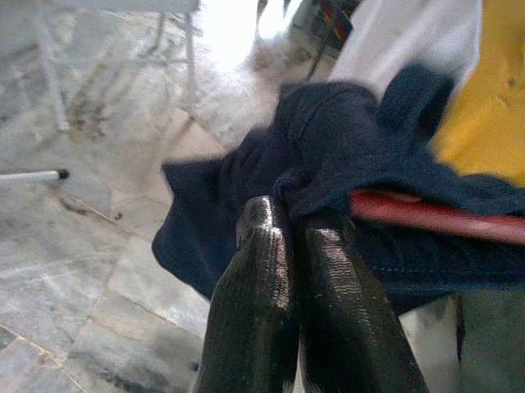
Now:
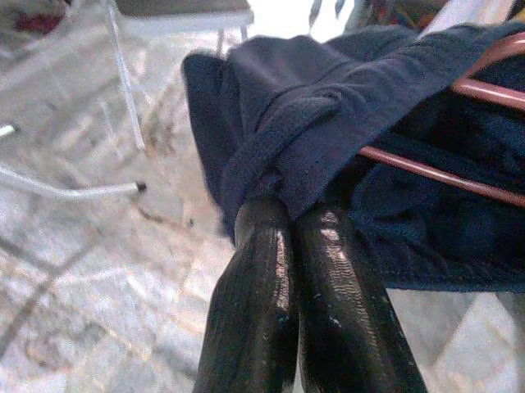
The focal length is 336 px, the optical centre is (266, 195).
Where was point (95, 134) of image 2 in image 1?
[7, 109]
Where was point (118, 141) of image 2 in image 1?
[36, 119]
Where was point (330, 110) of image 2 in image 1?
moved
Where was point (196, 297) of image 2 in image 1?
[122, 297]
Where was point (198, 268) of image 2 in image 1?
[125, 265]
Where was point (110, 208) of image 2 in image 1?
[23, 197]
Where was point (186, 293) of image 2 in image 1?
[111, 293]
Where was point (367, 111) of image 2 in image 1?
moved
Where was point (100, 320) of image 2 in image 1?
[6, 323]
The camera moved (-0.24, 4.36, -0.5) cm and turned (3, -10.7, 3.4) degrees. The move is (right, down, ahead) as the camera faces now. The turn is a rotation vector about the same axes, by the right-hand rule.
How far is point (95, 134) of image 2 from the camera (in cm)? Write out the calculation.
Match in image 1: (7, 109)
Lens distortion: small
Without the rotation = (7, 109) rotated by (-3, 10.7, -3.4) degrees = (94, 148)
Disparity in y = 148 - 134 = 14 px
Pixels from centre = 148 - 195 = -47 px
Depth = (focal length * move down - pixels from centre * move ahead) / disparity = (336 * 4.36 - (-47) * (-0.5)) / 14 = (1464.96 - 23.5) / 14 = 1441.46 / 14 = 103.0 cm
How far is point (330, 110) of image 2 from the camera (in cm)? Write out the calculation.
Match in image 1: it moved, so can't triangulate
Depth ≈ 8.8 cm
